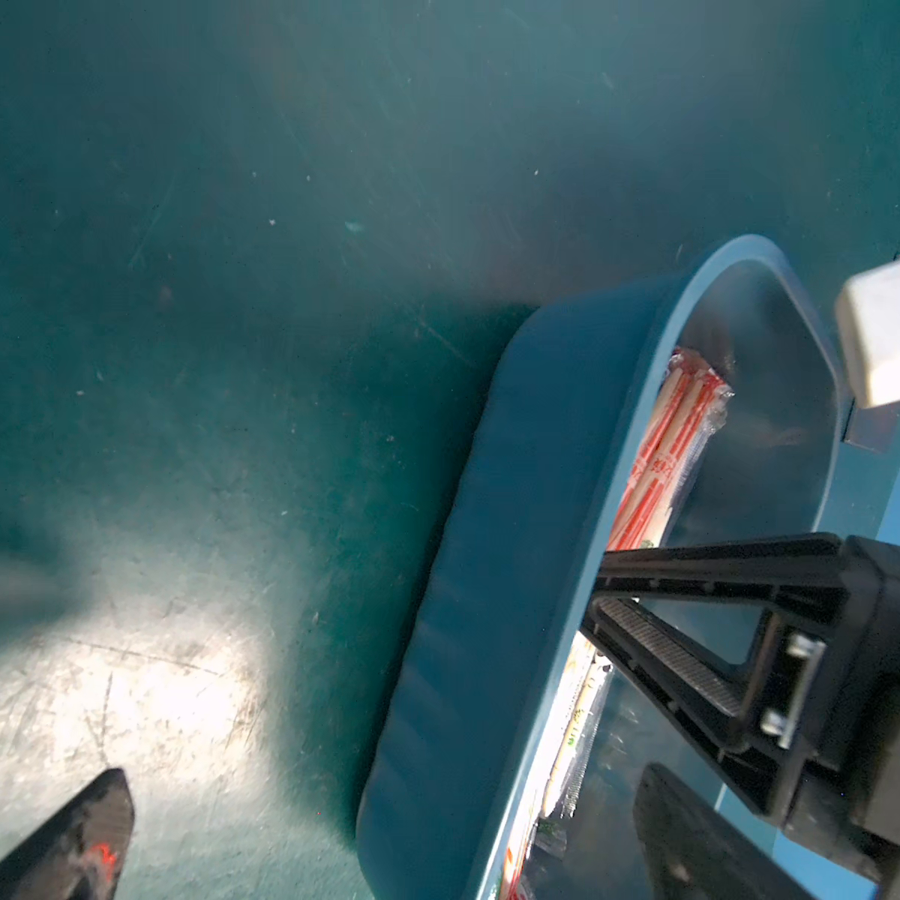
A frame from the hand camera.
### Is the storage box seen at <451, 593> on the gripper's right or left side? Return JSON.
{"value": "right"}

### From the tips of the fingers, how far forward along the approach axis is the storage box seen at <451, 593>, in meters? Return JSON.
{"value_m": 0.062}

